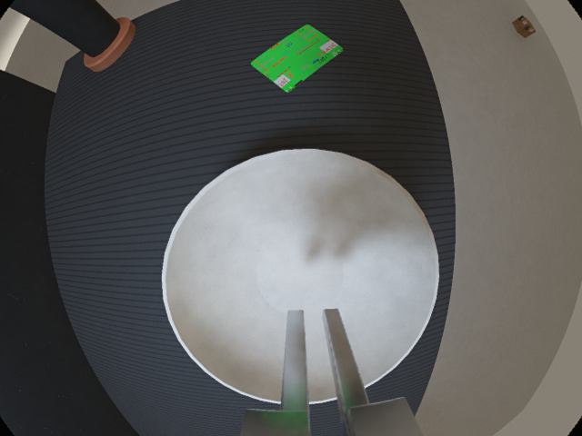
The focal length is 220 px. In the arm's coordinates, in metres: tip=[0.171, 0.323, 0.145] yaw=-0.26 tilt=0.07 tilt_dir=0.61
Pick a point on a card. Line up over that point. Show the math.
Card: at (296, 57)
Spot straight below the gripper: (305, 282)
Error right in the picture ≈ -0.002 m
Error up in the picture ≈ 0.222 m
Picture right, in the arm's axes = (cos(yaw), sin(yaw)) = (cos(-0.26), sin(-0.26)) = (0.966, -0.257)
Picture up, in the arm's axes = (-sin(yaw), cos(yaw)) = (0.257, 0.966)
Move = error right * picture right + error up * picture up = -0.002 * (0.966, -0.257) + 0.222 * (0.257, 0.966) = (0.055, 0.215) m
Goal = tip + move = (0.171, 0.323) + (0.055, 0.215) = (0.226, 0.538) m
Distance to move = sqrt(0.055^2 + 0.215^2) = 0.222 m
Lined up before the move (within 0.02 m)? 0.222 >= 0.02, so no
